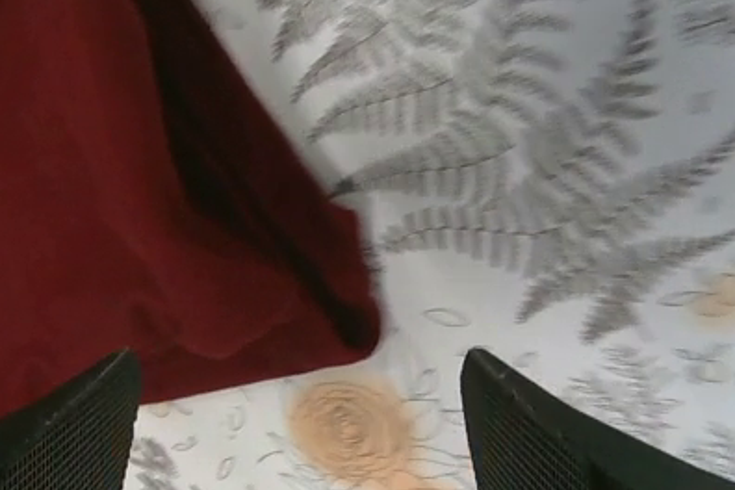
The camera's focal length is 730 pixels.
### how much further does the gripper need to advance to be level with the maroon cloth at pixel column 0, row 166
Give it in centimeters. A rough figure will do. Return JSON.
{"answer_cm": 9}

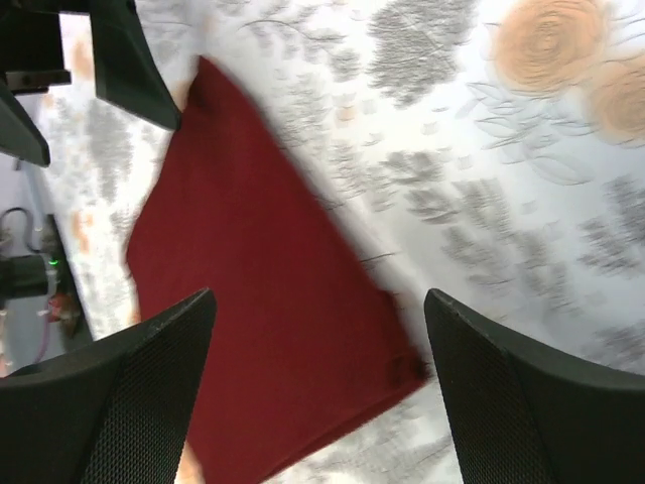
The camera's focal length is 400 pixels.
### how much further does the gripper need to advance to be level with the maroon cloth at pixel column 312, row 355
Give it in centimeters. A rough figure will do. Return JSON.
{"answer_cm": 2}

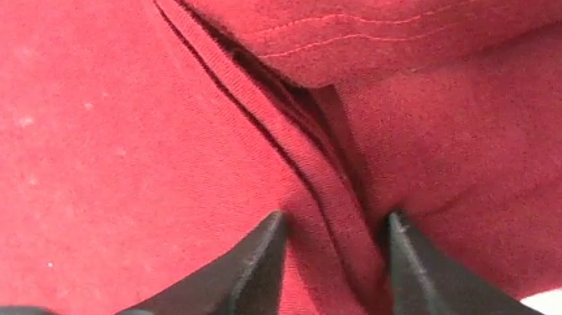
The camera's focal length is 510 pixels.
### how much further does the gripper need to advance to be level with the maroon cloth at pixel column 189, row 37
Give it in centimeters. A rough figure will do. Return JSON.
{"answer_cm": 2}

